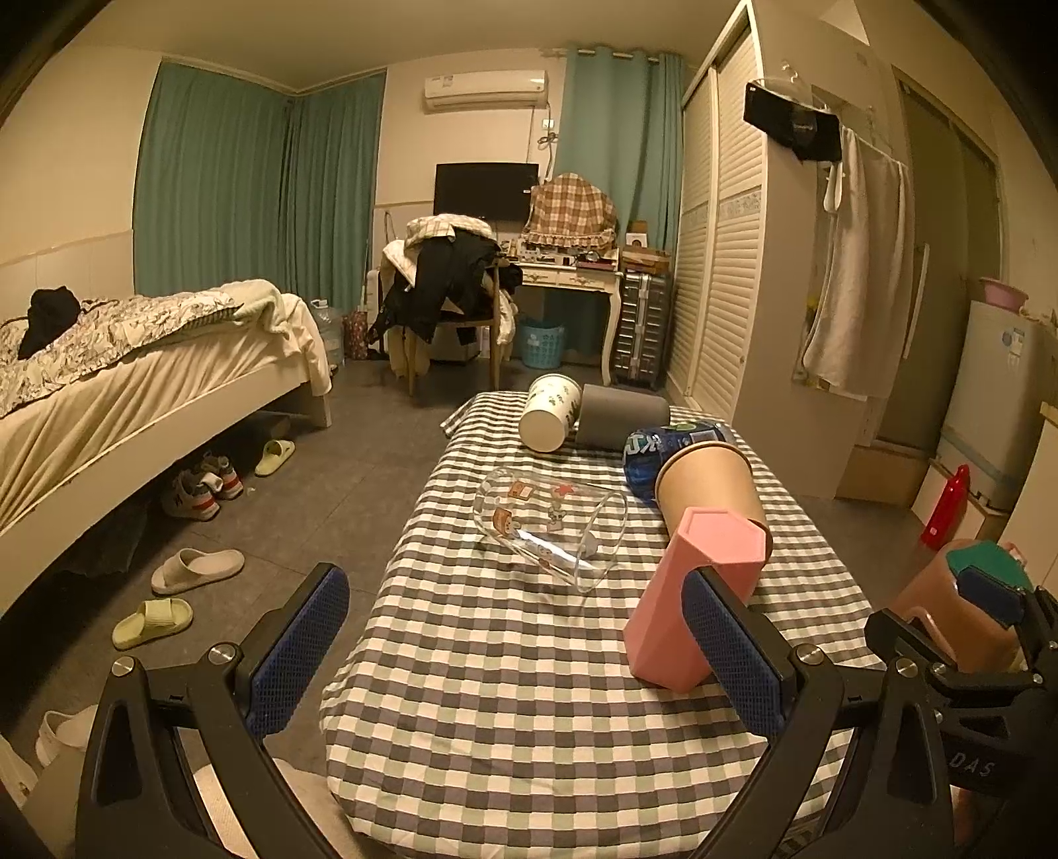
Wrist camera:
[request] By the rule that equal-sized things look smaller with distance, which of two equal-sized objects at these positions would seem smallest, the brown paper cup near (707, 472) or the grey roll?
[reply] the grey roll
[request] With one ping from a sonar on the camera, would it pick up the echo off the grey roll after the one off the pink hexagonal cup near (662, 651)?
[reply] yes
[request] Looking from the bottom of the picture upward, is the pink hexagonal cup near (662, 651) seen later than the grey roll?
[reply] no
[request] If the camera moved only as far as the white cup near (553, 404) is away, would it still fall short of the pink hexagonal cup near (662, 651)?
[reply] no
